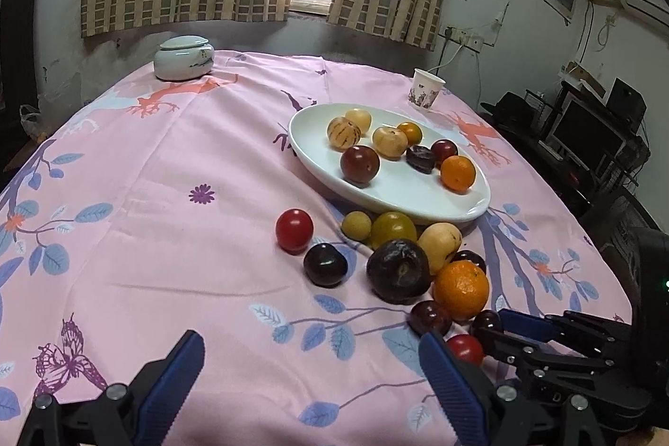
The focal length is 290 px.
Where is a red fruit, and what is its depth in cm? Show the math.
Pixel: (293, 226)
Edge pixels: (279, 245), (309, 215)
Span in the image = sqrt((309 - 279)**2 + (245 - 215)**2) = 42 px
Actual span ~ 3.2 cm
Depth = focal length * actual span / span in the image = 290 * 3.2 / 42 = 22.1 cm
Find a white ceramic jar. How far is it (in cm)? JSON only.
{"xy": [186, 57], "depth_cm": 45.1}
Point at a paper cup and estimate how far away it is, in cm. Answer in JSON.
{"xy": [424, 89], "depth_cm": 50.7}
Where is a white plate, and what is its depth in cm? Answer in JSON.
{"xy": [398, 187], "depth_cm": 30.8}
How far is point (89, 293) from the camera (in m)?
0.166
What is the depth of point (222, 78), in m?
0.506
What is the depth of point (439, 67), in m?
1.072
